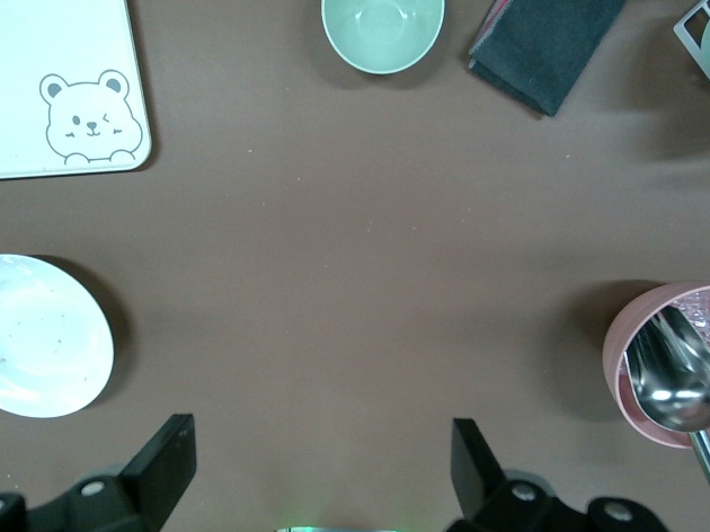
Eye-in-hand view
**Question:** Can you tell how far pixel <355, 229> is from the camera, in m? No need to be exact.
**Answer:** 0.54 m

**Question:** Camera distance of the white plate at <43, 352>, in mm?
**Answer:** 583 mm

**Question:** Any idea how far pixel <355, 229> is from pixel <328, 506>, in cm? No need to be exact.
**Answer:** 42 cm

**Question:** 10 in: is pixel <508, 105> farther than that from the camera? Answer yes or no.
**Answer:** yes

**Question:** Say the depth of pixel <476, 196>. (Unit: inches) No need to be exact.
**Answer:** 21 in

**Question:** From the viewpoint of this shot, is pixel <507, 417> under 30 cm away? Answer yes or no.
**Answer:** no

